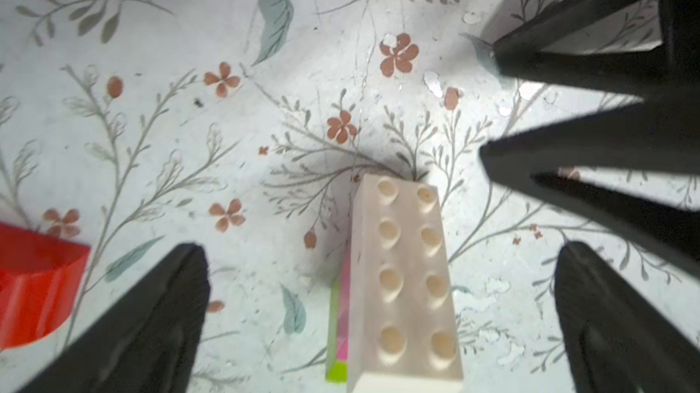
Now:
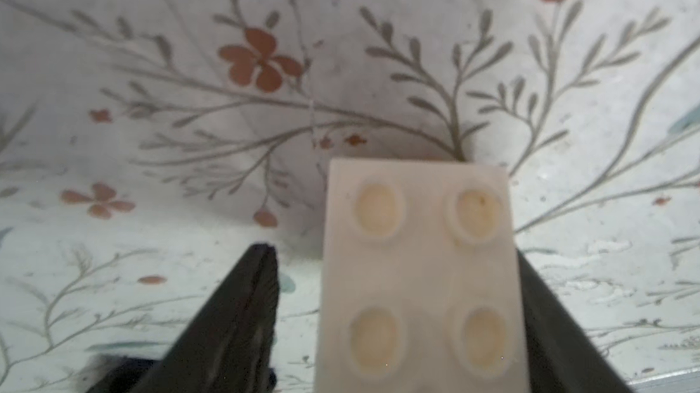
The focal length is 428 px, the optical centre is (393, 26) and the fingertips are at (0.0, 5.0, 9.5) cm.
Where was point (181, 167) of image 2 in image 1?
[283, 190]
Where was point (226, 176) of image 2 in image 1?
[302, 199]
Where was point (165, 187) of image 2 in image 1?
[268, 205]
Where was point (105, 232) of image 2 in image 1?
[215, 246]
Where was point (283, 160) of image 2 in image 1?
[334, 189]
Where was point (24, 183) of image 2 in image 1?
[198, 195]
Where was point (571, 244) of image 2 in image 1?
[477, 282]
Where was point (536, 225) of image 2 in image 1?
[455, 259]
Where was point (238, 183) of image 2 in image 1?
[306, 205]
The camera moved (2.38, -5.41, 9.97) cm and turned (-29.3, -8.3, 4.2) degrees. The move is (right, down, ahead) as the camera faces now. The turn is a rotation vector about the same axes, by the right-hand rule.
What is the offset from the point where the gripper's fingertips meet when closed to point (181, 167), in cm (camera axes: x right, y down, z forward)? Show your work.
Match in image 1: (283, 190)
Lens distortion: small
Corrected for the turn = (283, 190) rotated by (29.3, 8.3, -4.2) degrees = (356, -33)
Disparity in y = -33 - 167 = -200 px
Pixels from centre = -33 - 26 = -59 px
Depth = (focal length × move down - pixels from centre × move ahead) / disparity = (428 × (-5.41) - (-59) × 9.97) / (-200) = (-2315.48 - (-588.23)) / (-200) = -1727.25 / (-200) = 8.6 cm
Right of the camera = (x - centre x) × depth / focal length = (181 - 393) × 8.6 / 428 = -4.3 cm
Down from the camera = (y - centre y) × depth / focal length = (167 - 26) × 8.6 / 428 = 2.8 cm
From the fingertips = (right, down, depth) - fingertips = (-4.3, 2.8, 8.6) - (0.0, 5.0, 9.5) = (-4.3, -2.2, -0.9) cm
Between the fingers? no
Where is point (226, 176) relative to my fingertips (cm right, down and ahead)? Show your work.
Match in image 1: (302, 199)
Lens distortion: small
Corrected for the turn = (302, 199) rotated by (29.3, 8.3, -4.2) degrees = (374, -26)
Disparity in y = -26 - 176 = -202 px
Pixels from centre = -26 - 26 = -52 px
Depth = (focal length × move down - pixels from centre × move ahead) / disparity = (428 × (-5.41) - (-52) × 9.97) / (-202) = (-2315.48 - (-518.44)) / (-202) = -1797.04 / (-202) = 8.9 cm
Right of the camera ≈ -3.5 cm
Down from the camera ≈ 2.9 cm
From the fingertips = (right, down, depth) - fingertips = (-3.5, 2.9, 8.9) - (0.0, 5.0, 9.5) = (-3.5, -2.1, -0.6) cm
Between the fingers? no
